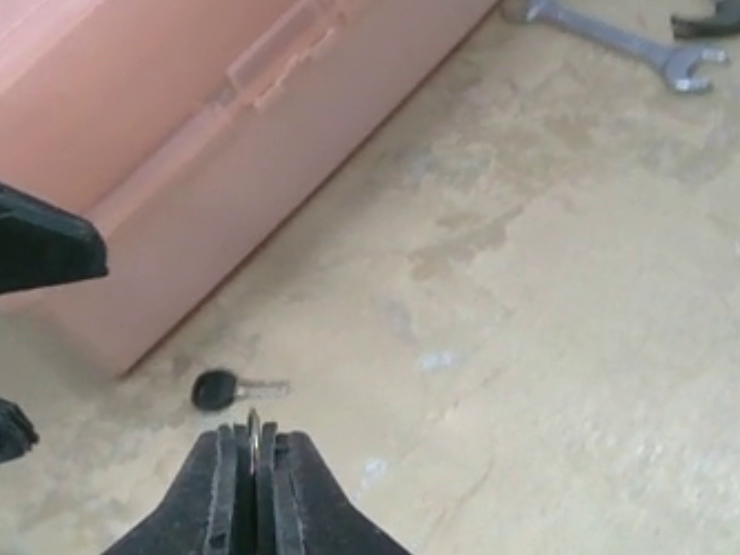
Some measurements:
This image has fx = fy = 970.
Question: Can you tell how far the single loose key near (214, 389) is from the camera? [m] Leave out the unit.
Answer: 0.561

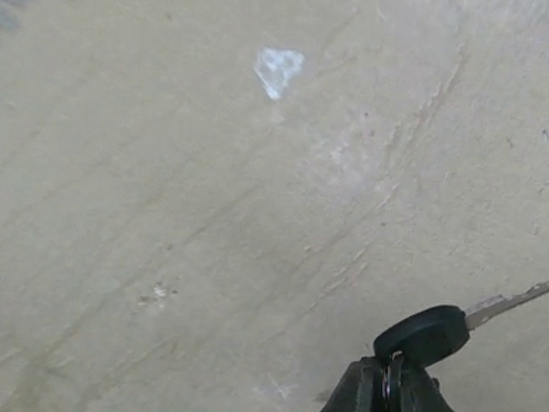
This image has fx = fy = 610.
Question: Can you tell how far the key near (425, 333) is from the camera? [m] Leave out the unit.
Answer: 0.138

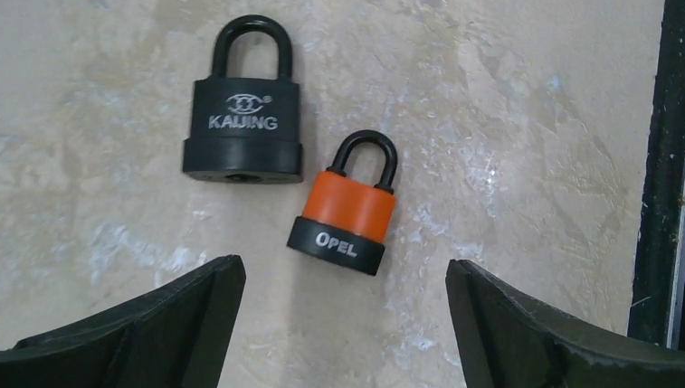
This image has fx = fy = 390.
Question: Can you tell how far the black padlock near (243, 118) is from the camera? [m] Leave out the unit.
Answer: 0.188

